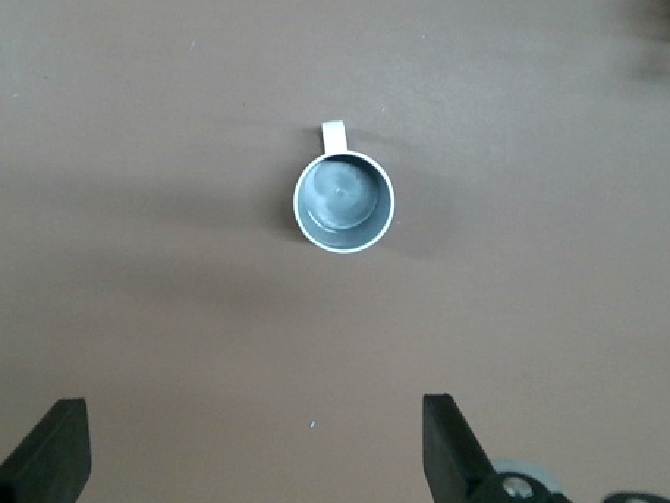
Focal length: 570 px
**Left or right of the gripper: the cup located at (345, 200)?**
Right.

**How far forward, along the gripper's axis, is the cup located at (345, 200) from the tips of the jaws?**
Approx. 394 millimetres.

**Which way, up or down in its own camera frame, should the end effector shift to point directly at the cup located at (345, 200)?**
Up.

